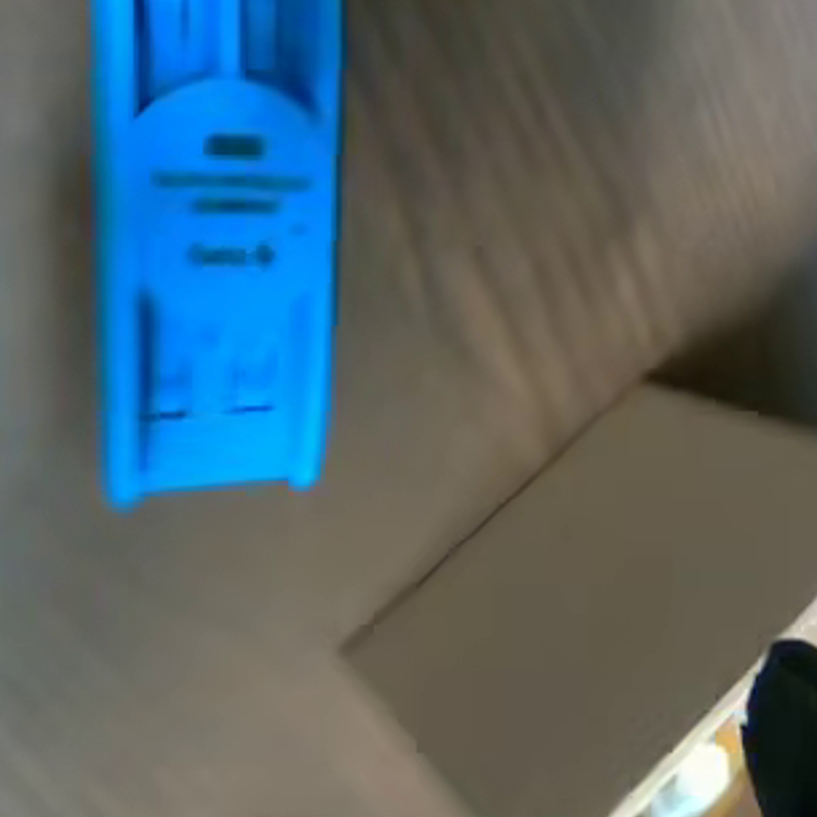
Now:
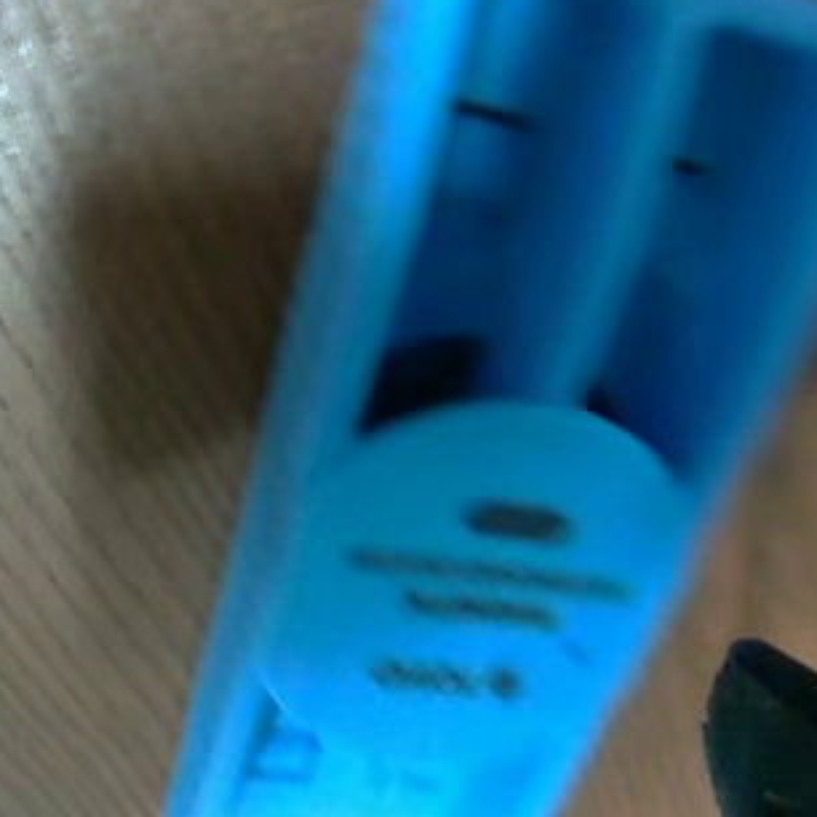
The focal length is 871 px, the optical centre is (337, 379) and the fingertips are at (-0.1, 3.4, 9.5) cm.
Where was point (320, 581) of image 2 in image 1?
[143, 198]
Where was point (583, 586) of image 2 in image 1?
[282, 182]
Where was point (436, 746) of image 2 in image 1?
[246, 306]
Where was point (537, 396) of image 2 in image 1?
[220, 75]
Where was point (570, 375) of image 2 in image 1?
[232, 62]
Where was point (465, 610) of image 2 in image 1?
[225, 207]
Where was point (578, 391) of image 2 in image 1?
[240, 71]
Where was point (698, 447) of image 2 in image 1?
[310, 88]
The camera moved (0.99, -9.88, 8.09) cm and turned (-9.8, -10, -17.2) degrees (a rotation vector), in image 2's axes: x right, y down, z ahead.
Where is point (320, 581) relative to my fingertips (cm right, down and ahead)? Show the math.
Match in image 1: (143, 198)
Lens distortion: small
With the camera's turn undone = (143, 198) rotated by (9.8, 10, 17.2) degrees = (377, 13)
Shift in y = 13 - 581 = -568 px
Pixels from centre = 13 - 379 = -366 px
Depth = (focal length * move down - pixels from centre * move ahead) / shift = (871 * (-9.88) - (-366) * 8.09) / (-568) = (-8605.48 - (-2960.94)) / (-568) = -5644.54 / (-568) = 9.9 cm
Right of the camera = (x - centre x) * depth / focal length = (320 - 337) * 9.9 / 871 = -0.2 cm
Down from the camera = (y - centre y) * depth / focal length = (581 - 379) * 9.9 / 871 = 2.3 cm
Offset = (right, down, depth) - fingertips = (-0.2, 2.3, 9.9) - (-0.1, 3.4, 9.5) = (-0.1, -1.1, 0.4) cm
If I closed now, would that point be between the fingertips? maybe
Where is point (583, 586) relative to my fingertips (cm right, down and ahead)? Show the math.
Match in image 1: (282, 182)
Lens distortion: small
With the camera's turn undone = (282, 182) rotated by (9.8, 10, 17.2) degrees = (522, 32)
Shift in y = 32 - 586 = -554 px
Pixels from centre = 32 - 379 = -347 px
Depth = (focal length * move down - pixels from centre * move ahead) / shift = (871 * (-9.88) - (-347) * 8.09) / (-554) = (-8605.48 - (-2807.23)) / (-554) = -5798.25 / (-554) = 10.5 cm
Right of the camera = (x - centre x) * depth / focal length = (583 - 337) * 10.5 / 871 = 3.0 cm
Down from the camera = (y - centre y) * depth / focal length = (586 - 379) * 10.5 / 871 = 2.5 cm
Offset = (right, down, depth) - fingertips = (3.0, 2.5, 10.5) - (-0.1, 3.4, 9.5) = (3.1, -0.9, 1.0) cm
If I closed now, would that point be between the fingertips? maybe
